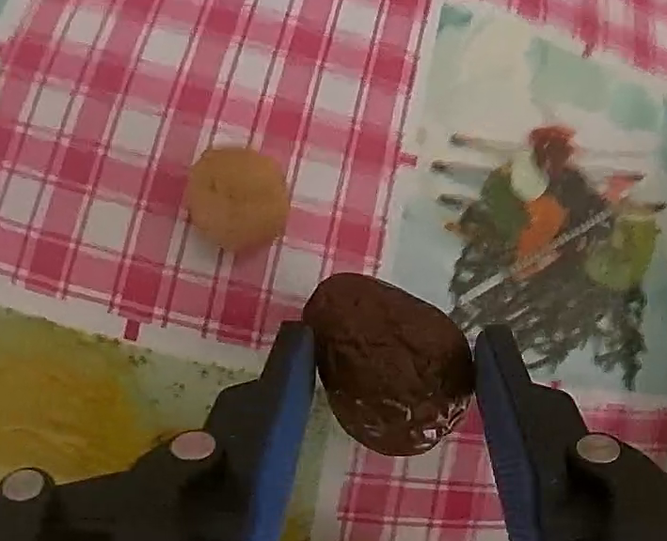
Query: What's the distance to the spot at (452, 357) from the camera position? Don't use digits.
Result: twelve centimetres
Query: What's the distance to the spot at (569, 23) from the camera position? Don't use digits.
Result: eighteen centimetres
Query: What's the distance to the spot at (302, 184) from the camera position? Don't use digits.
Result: sixteen centimetres
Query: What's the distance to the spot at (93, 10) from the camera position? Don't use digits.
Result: fifteen centimetres
